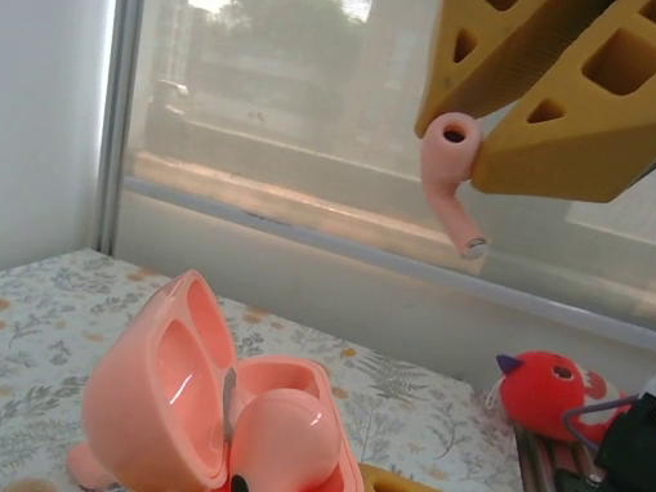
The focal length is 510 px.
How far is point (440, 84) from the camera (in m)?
0.106
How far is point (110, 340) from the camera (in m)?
0.595
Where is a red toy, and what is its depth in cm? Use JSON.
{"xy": [543, 384], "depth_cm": 57.6}
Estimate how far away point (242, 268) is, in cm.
87.7
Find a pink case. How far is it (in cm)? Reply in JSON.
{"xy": [154, 408], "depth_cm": 6.1}
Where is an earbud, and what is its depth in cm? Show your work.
Position in the image: (285, 448)
Endpoints: (230, 452), (339, 452)
Span in the image = 339 - 230 = 109 px
Actual span ≈ 1.5 cm
Distance from the camera = focal length · actual span / span in the image = 510 · 1.5 / 109 = 7.0 cm
